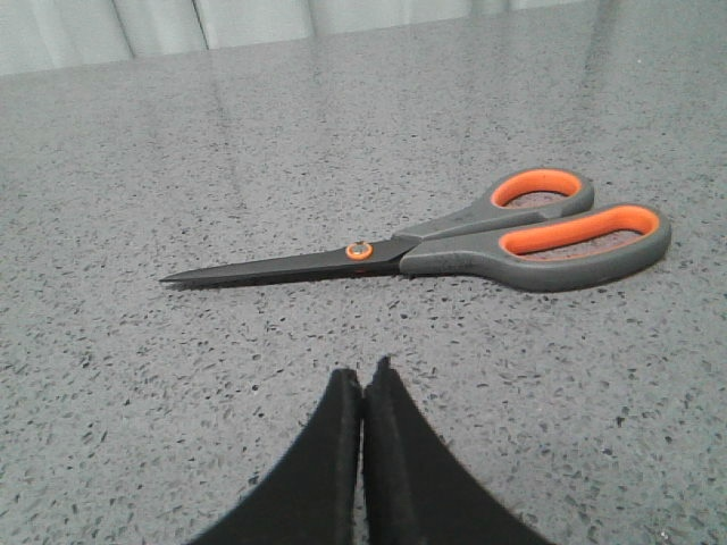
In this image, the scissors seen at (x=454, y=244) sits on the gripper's right.
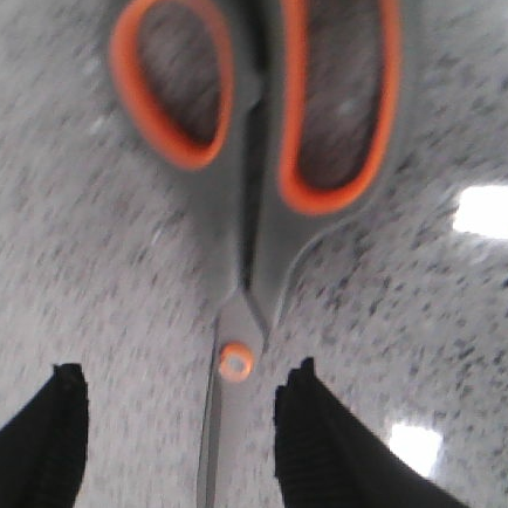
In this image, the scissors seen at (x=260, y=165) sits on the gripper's right.
